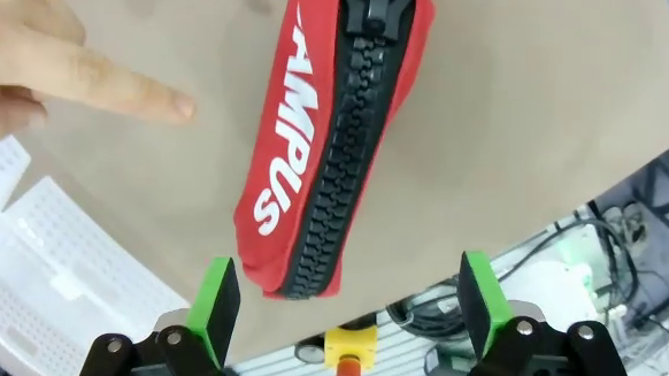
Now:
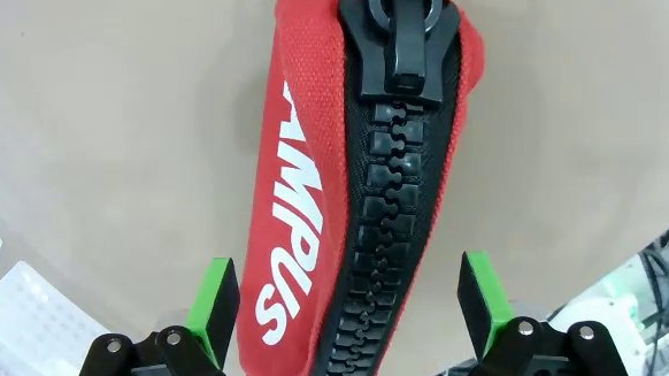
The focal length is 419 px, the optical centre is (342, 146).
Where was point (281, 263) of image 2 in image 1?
[278, 171]
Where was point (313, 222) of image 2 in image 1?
[306, 134]
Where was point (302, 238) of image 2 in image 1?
[297, 148]
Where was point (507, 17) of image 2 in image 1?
out of view
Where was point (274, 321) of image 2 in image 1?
[269, 217]
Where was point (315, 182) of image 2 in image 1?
[311, 101]
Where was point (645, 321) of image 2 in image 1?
[598, 291]
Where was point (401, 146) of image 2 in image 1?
[369, 64]
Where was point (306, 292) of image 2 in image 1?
[296, 191]
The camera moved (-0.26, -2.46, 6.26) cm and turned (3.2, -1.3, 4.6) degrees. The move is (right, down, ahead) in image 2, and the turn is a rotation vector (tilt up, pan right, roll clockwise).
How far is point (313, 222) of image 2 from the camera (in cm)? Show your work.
In image 1: (306, 134)
Lens distortion: small
With the camera's turn undone = (306, 134) rotated by (-3.2, 1.3, -4.6) degrees = (316, 160)
Parallax in y = 160 - 222 = -62 px
Pixels from centre = 160 - 146 = 14 px
Depth = (focal length * move down - pixels from centre * move ahead) / parallax = (419 * (-2.46) - 14 * 6.26) / (-62) = (-1030.74 - 87.64) / (-62) = -1118.38 / (-62) = 18.0 cm
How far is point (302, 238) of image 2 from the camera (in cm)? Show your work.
In image 1: (297, 148)
Lens distortion: small
With the camera's turn undone = (297, 148) rotated by (-3.2, 1.3, -4.6) degrees = (308, 175)
Parallax in y = 175 - 238 = -63 px
Pixels from centre = 175 - 146 = 29 px
Depth = (focal length * move down - pixels from centre * move ahead) / parallax = (419 * (-2.46) - 29 * 6.26) / (-63) = (-1030.74 - 181.54) / (-63) = -1212.28 / (-63) = 19.2 cm
